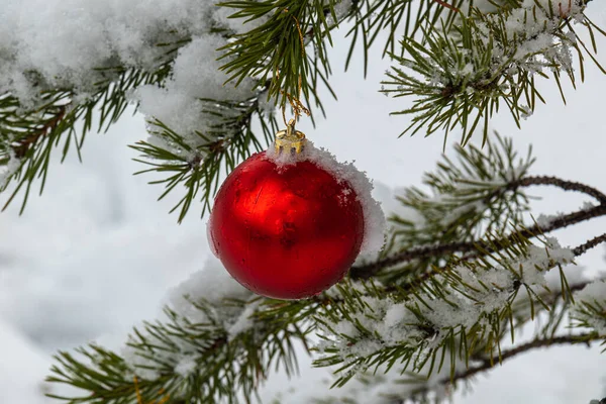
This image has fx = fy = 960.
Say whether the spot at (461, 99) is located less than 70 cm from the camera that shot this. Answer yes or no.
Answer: Yes
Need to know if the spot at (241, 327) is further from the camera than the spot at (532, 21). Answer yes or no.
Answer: Yes
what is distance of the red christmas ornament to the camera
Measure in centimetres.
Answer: 40.3 cm
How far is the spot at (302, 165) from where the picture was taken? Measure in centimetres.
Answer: 41.5 cm
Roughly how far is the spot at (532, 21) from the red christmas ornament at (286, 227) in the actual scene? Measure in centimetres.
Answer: 13.7 cm
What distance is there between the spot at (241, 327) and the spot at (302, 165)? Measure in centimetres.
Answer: 19.5 cm
